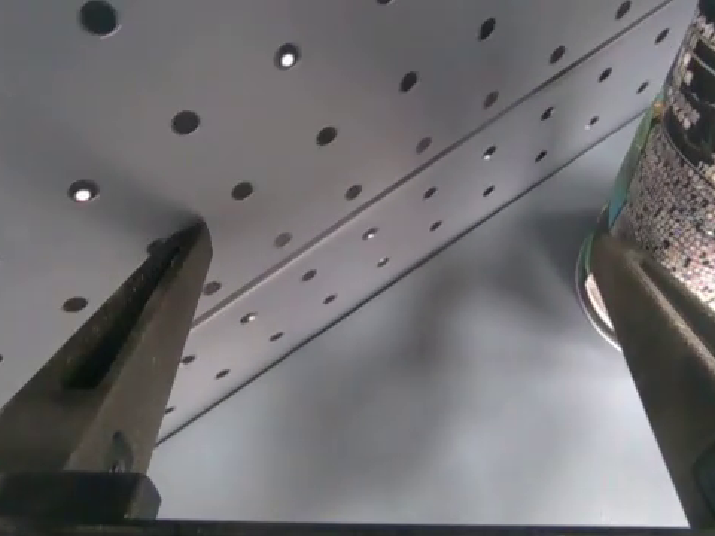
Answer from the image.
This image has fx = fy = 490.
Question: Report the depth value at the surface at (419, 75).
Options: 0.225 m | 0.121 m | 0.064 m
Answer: 0.121 m

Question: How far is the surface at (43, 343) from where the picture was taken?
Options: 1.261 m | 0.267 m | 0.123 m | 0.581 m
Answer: 0.123 m

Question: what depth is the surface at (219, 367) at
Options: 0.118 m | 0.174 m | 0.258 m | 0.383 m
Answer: 0.174 m

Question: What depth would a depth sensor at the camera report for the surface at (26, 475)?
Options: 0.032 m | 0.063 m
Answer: 0.063 m

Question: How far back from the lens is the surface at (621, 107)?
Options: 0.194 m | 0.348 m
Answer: 0.194 m

